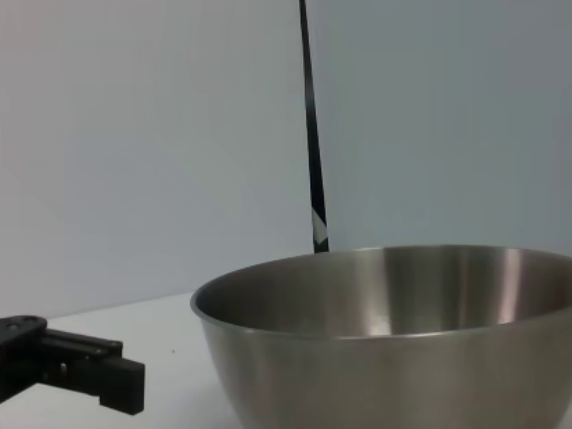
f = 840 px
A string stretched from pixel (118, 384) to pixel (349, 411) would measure 10.7 cm.
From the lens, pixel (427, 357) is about 37.5 cm away.
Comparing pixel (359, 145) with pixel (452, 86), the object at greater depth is pixel (359, 145).
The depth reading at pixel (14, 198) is 87.3 cm.
